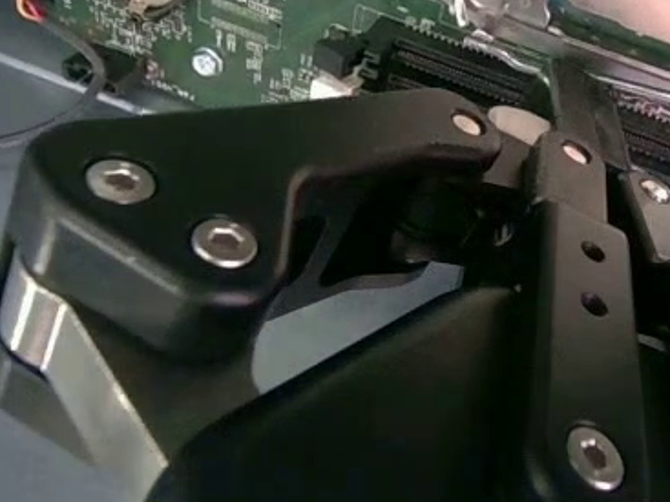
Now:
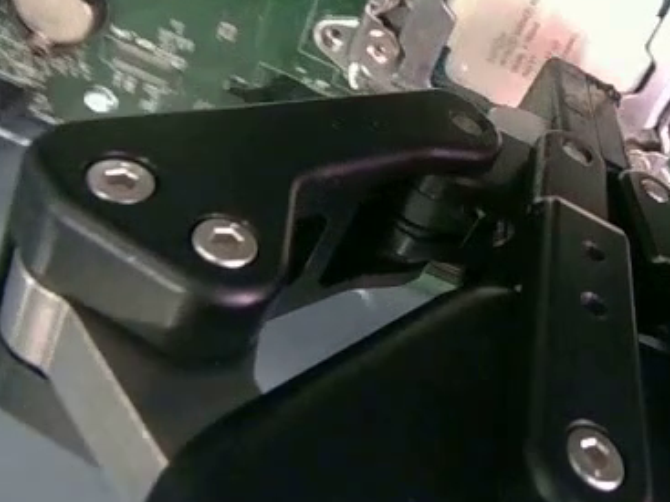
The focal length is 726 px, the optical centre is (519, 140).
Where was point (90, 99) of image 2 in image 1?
[197, 63]
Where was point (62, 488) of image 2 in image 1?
hidden
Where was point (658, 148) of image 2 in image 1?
out of view
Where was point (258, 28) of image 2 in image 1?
out of view
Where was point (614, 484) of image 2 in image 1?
on the gripper
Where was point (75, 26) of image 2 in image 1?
out of view
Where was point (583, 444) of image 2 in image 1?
on the gripper
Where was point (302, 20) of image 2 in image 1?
out of view
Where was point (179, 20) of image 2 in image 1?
out of view
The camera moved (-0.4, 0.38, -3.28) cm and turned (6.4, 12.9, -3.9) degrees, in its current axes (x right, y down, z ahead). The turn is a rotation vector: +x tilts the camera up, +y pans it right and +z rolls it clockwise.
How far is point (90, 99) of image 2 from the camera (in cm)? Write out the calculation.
Match in image 1: (197, 63)
Lens distortion: small
Corrected for the turn = (197, 63) rotated by (-6.4, -12.9, 3.9) degrees = (-16, 109)
Shift in x = -16 - 90 = -106 px
Pixels from centre = -16 - 519 = -535 px
Depth = (focal length * move right - pixels from centre * move ahead) / shift = (726 * (-0.4) - (-535) * (-3.28)) / (-106) = (-290.4 - 1754.8) / (-106) = -2045.2 / (-106) = 19.3 cm
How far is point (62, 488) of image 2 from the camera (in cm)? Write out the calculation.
Match in image 1: hidden, so can't triangulate
Depth: about 26.8 cm
